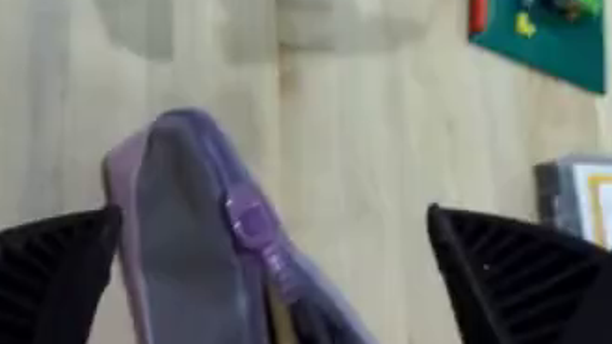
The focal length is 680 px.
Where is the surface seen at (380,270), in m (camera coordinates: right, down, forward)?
(0.049, 0.066, 0.462)

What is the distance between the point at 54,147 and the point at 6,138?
25mm

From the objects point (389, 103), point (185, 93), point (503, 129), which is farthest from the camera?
point (503, 129)

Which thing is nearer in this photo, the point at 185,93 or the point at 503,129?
the point at 185,93

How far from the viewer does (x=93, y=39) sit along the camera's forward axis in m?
0.393

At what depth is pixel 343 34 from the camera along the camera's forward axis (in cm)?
49.0

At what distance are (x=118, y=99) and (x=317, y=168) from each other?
0.453 feet

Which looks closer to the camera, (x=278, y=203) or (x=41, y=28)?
(x=41, y=28)

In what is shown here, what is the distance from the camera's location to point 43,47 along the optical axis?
37.7 centimetres

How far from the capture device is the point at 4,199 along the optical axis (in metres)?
0.350

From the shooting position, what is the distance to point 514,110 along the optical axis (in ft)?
1.847

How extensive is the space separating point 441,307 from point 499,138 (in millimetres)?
150

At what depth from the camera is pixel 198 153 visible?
32.3 centimetres

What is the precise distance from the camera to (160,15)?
0.419 metres

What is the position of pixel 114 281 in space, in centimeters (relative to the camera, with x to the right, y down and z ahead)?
(-10.6, 6.0, 37.0)

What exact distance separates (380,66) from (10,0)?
255 mm

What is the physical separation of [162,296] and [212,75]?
0.484ft

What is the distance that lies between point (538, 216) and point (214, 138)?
32.1 centimetres

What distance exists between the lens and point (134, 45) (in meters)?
0.406

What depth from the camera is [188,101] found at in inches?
16.39

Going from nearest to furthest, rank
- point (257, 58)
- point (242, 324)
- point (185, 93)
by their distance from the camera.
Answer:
point (242, 324) → point (185, 93) → point (257, 58)

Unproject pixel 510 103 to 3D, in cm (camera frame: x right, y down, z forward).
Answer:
(16.5, -5.6, 56.3)

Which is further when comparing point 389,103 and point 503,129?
point 503,129
